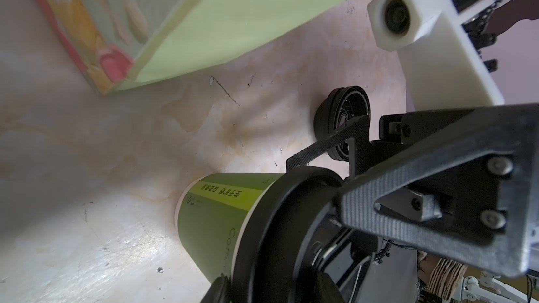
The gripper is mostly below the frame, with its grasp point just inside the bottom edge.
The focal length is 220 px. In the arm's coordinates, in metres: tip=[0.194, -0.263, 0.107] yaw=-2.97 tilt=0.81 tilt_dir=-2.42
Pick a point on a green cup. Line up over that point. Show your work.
Green cup: pixel (217, 203)
Going straight down, the gripper lands at: (267, 291)
Gap right in the picture ≈ 0.002 m
Gap up in the picture ≈ 0.028 m
Picture right, in the arm's axes = (cos(yaw), sin(yaw)) = (cos(-2.97), sin(-2.97)) = (-0.985, -0.171)
Picture up, in the arm's axes = (-sin(yaw), cos(yaw)) = (0.171, -0.985)
Move = gap right × picture right + gap up × picture up = 0.002 × (-0.985, -0.171) + 0.028 × (0.171, -0.985) = (0.003, -0.028) m
Goal = tip + move = (0.194, -0.263) + (0.003, -0.028) = (0.197, -0.291) m
Length of the move = √(0.003² + (-0.028)²) = 0.028 m
Lined up to begin with (within 0.02 m)? 0.028 ≥ 0.02, so no
